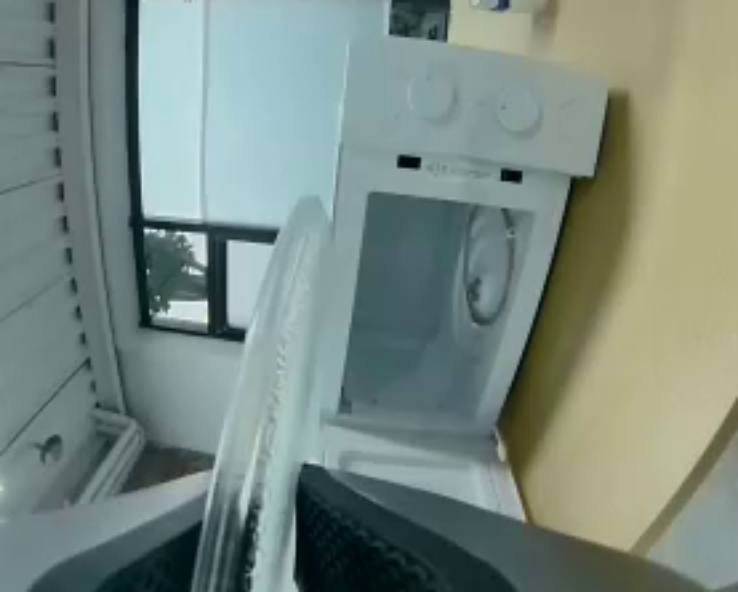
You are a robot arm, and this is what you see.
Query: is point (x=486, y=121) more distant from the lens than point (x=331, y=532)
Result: yes
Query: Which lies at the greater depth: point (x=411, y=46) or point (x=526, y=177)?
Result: point (x=526, y=177)
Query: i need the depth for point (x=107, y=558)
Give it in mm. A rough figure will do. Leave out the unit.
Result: 54
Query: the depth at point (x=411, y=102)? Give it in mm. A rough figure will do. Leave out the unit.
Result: 317
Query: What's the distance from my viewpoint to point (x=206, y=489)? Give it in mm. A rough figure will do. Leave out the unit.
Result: 85
